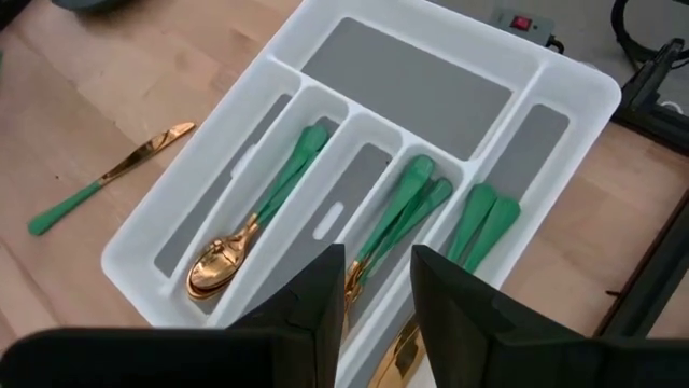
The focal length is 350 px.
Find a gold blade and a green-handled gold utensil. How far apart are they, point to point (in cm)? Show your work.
Gold blade: at (154, 146), depth ≈ 41.0 cm
Green-handled gold utensil: at (51, 216), depth ≈ 40.8 cm
Offset in the image plane ≈ 14.8 cm
Depth offset = 41.0 - 40.8 = 0.2 cm
Straight-line distance = √(offset in the image plane² + depth offset²) = √(14.8² + 0.2²) = 14.8 cm
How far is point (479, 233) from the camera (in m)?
0.296
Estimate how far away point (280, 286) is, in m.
0.329
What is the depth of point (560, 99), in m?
0.311
